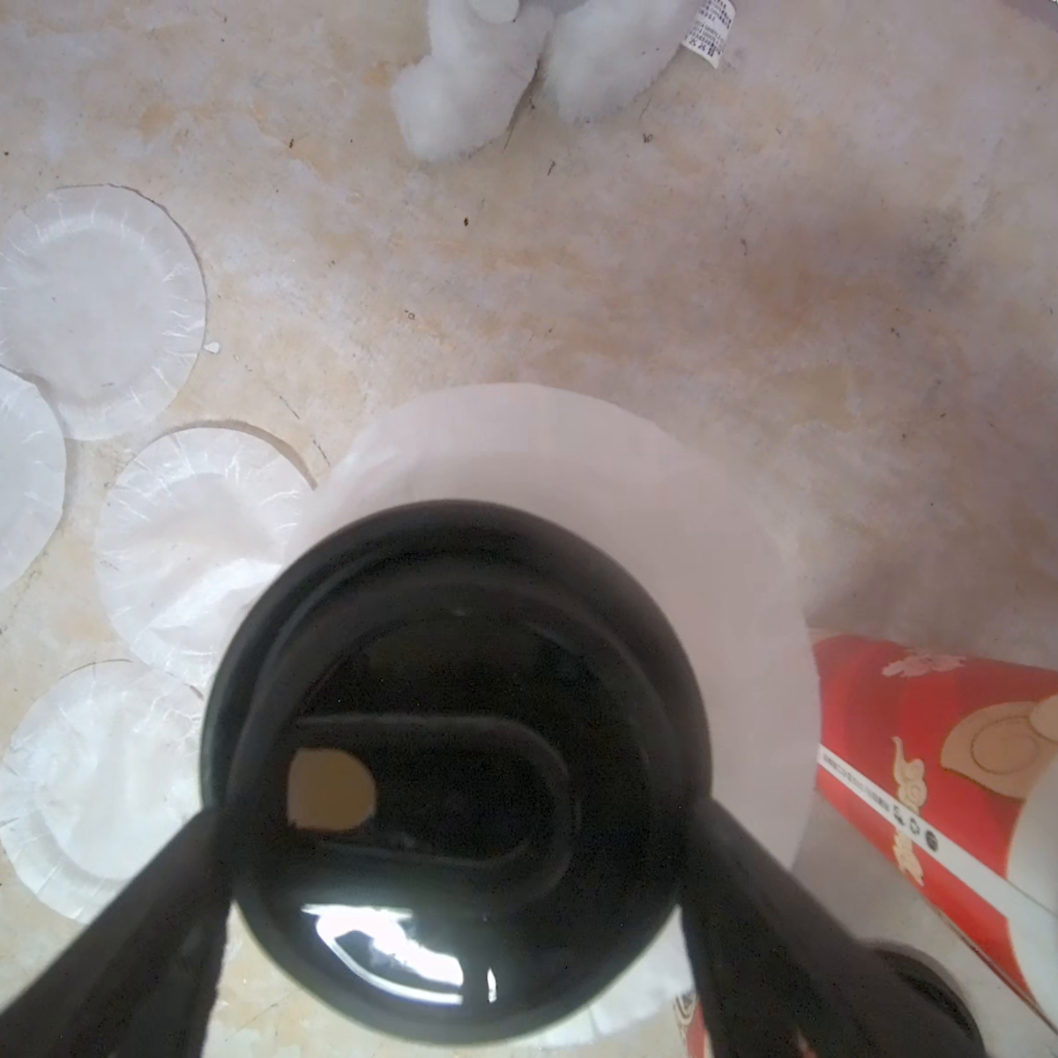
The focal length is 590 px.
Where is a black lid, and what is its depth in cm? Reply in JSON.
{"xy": [458, 648], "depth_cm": 9.3}
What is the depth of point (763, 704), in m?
0.113
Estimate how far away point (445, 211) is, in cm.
29.3
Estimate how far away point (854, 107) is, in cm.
28.5
